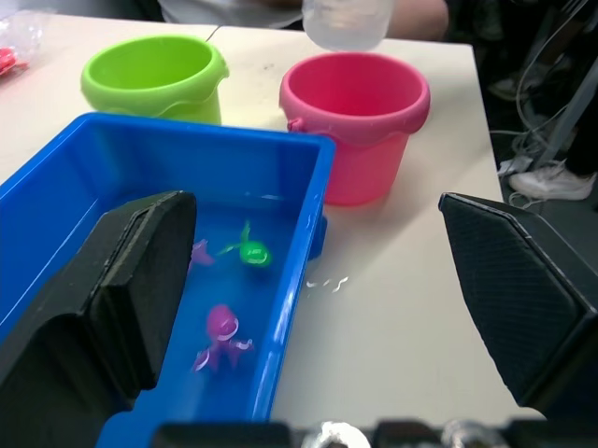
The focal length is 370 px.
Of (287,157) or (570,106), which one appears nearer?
(287,157)

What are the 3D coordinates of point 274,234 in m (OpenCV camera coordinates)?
(-0.018, 0.010, 0.282)

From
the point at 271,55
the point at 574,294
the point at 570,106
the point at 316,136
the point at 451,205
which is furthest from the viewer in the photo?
the point at 570,106

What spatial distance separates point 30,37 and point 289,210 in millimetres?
531

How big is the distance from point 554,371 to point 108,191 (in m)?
0.32

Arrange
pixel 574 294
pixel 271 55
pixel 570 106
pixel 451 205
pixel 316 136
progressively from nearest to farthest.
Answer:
1. pixel 574 294
2. pixel 451 205
3. pixel 316 136
4. pixel 271 55
5. pixel 570 106

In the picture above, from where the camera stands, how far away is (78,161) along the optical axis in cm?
27.0

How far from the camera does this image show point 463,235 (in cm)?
8.9

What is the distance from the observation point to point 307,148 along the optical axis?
0.25 metres

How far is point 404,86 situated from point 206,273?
21.9 centimetres

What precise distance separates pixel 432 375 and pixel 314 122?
0.603 feet

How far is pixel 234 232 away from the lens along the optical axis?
28.2 cm

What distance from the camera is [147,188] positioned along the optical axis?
1.011 feet

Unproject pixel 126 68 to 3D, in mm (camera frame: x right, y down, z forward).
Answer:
(-160, -142, 339)

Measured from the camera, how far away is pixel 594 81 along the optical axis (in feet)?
3.93

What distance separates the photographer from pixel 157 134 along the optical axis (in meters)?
0.27

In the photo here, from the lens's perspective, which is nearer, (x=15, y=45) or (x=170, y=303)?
(x=170, y=303)

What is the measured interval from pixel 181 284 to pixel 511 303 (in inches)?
2.76

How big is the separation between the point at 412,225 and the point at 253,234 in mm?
134

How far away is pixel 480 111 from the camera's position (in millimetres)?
426

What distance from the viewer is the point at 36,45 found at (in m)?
0.54

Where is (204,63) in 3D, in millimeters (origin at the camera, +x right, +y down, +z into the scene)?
(-86, -145, 335)

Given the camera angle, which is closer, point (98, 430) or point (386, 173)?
point (98, 430)
